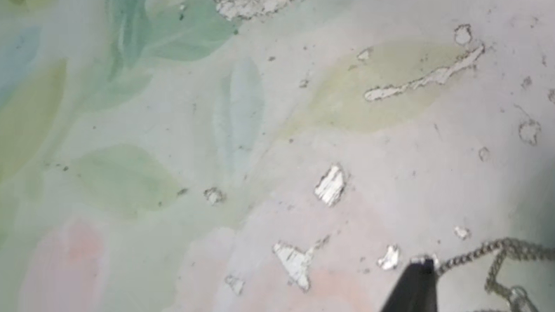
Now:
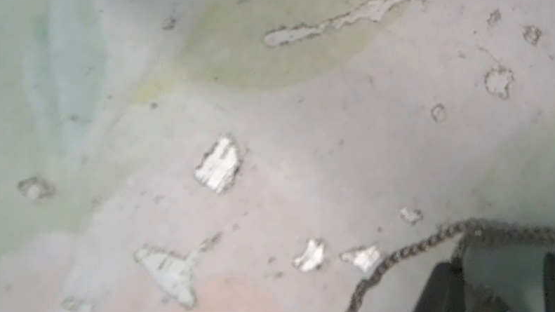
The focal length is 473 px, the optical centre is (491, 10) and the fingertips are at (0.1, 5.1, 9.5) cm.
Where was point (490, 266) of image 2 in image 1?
[521, 275]
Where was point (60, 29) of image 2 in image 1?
[237, 86]
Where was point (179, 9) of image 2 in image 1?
[311, 73]
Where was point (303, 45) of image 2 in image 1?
[390, 100]
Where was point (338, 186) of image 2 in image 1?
[411, 206]
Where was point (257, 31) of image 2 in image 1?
[360, 90]
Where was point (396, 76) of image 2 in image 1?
[454, 125]
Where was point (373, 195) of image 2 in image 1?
[435, 215]
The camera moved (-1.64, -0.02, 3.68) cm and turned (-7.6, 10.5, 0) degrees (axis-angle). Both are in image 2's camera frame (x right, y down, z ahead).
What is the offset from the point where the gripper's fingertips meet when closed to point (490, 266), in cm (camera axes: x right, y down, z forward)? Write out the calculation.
In image 1: (521, 275)
Lens distortion: small
Without the rotation = (521, 275) rotated by (7.6, -10.5, 0) degrees = (435, 199)
Disparity in y = 199 - 266 = -67 px
Pixels from centre = 199 - 10 = 189 px
Depth = (focal length × move down - pixels from centre × move ahead) / disparity = (473 × (-0.02) - 189 × 3.68) / (-67) = (-9.46 - 695.52) / (-67) = -704.98 / (-67) = 10.5 cm
Right of the camera ≈ 0.0 cm
Down from the camera ≈ 5.3 cm
Offset = (right, down, depth) - fingertips = (0.0, 5.3, 10.5) - (0.1, 5.1, 9.5) = (-0.1, 0.2, 1.0) cm
If I closed now, would that point be between the fingertips? maybe
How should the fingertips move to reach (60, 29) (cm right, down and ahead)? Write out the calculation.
In image 1: (237, 86)
Lens distortion: small
Without the rotation = (237, 86) rotated by (7.6, -10.5, 0) degrees = (116, 28)
Disparity in x = 116 - 60 = 56 px
Pixels from centre = 116 - 491 = -375 px
Depth = (focal length × move right - pixels from centre × move ahead) / disparity = (473 × (-1.64) - (-375) × 3.68) / 56 = (-775.72 - (-1380)) / 56 = 604.28 / 56 = 10.8 cm
Right of the camera = (x - centre x) × depth / focal length = (60 - 491) × 10.8 / 473 = -9.8 cm
Down from the camera = (y - centre y) × depth / focal length = (29 - 10) × 10.8 / 473 = 0.4 cm
Offset = (right, down, depth) - fingertips = (-9.8, 0.4, 10.8) - (0.1, 5.1, 9.5) = (-9.9, -4.7, 1.3) cm
If I closed now, would that point be between the fingertips? no
